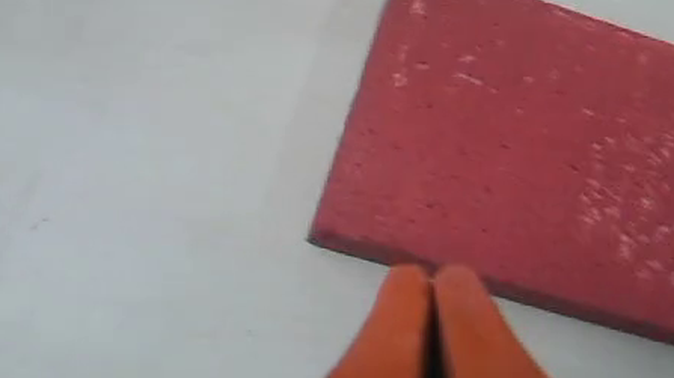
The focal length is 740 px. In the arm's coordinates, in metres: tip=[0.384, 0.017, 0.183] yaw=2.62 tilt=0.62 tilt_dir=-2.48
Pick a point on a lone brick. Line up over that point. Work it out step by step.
Lone brick: pixel (621, 192)
Spot straight below the gripper: (299, 301)
Gap right in the image ≈ 0.123 m
Gap up in the image ≈ 0.044 m
Image right, in the arm's axes = (cos(yaw), sin(yaw)) = (cos(2.62), sin(2.62)) = (-0.867, 0.498)
Image up, in the arm's axes = (-sin(yaw), cos(yaw)) = (-0.498, -0.867)
Move = gap right × image right + gap up × image up = 0.123 × (-0.867, 0.498) + 0.044 × (-0.498, -0.867) = (-0.129, 0.023) m
New position = tip + move = (0.384, 0.017) + (-0.129, 0.023) = (0.255, 0.040) m
Distance to move = √((-0.129)² + 0.023²) = 0.131 m
Lined up to begin with (within 0.02 m)? 0.131 ≥ 0.02, so no
